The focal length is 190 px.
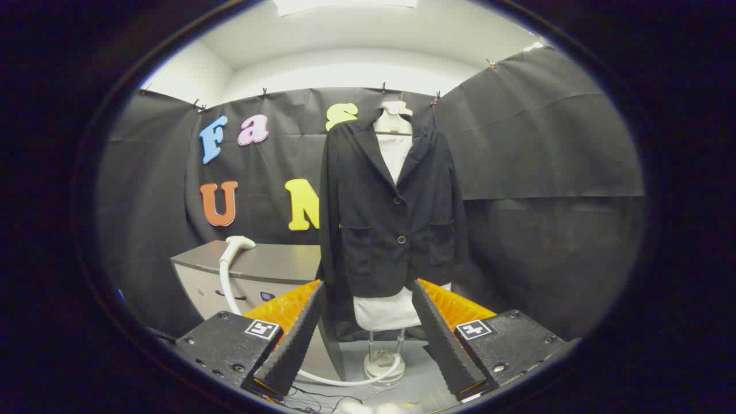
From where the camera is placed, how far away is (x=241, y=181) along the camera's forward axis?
851mm

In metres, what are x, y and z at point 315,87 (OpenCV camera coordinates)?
(-0.366, -0.897, 0.885)

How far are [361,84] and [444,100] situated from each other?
54.4 cm

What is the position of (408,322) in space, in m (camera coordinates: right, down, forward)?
(0.114, 0.419, 0.484)

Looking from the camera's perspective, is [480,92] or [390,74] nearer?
[480,92]

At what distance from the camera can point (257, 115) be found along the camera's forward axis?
32.43 inches

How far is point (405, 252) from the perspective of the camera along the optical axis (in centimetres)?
48.8

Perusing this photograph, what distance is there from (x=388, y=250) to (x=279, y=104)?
112.8cm

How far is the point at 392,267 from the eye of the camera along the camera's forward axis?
1.577ft

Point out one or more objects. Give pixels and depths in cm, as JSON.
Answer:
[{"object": "black buttoned jacket", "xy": [391, 213], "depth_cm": 49.4}, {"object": "grey cabinet", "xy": [270, 270], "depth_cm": 40.4}, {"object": "white mannequin torso", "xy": [386, 310], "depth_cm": 47.6}]

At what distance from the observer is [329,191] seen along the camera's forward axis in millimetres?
529

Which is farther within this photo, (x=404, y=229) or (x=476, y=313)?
(x=404, y=229)

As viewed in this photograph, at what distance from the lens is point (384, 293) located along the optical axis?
1.538 feet

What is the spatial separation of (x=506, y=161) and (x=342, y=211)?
63.9 cm

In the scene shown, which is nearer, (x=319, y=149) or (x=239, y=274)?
(x=239, y=274)

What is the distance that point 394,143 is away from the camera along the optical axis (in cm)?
52.2

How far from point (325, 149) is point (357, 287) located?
47.9cm

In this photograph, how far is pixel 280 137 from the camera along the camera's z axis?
2.874 ft
